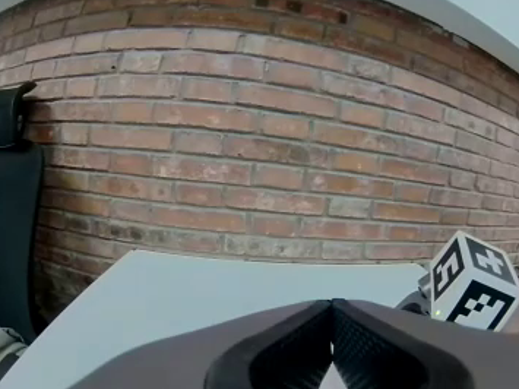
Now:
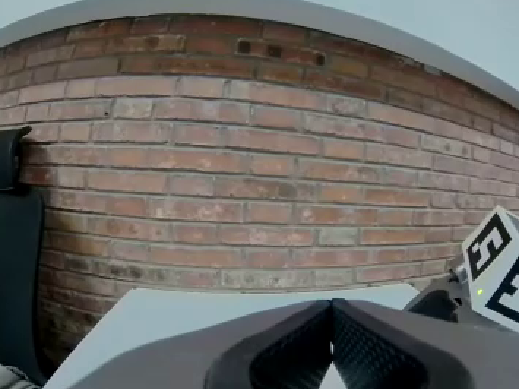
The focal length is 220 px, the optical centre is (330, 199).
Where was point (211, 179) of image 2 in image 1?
[219, 137]
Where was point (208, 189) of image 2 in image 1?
[215, 147]
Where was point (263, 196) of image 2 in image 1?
[274, 158]
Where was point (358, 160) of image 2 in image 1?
[378, 127]
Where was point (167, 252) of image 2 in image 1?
[169, 213]
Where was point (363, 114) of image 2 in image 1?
[385, 79]
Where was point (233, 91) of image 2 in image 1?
[247, 45]
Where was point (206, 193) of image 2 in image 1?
[213, 152]
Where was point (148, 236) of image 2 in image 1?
[150, 195]
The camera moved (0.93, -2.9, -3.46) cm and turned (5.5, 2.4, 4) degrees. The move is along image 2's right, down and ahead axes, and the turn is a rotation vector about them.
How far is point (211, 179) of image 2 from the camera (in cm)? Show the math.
Match in image 1: (219, 137)
Lens distortion: too large to triangulate
Depth ≈ 48.6 cm
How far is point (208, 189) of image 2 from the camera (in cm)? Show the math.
Match in image 1: (215, 147)
Lens distortion: too large to triangulate
Depth ≈ 48.6 cm
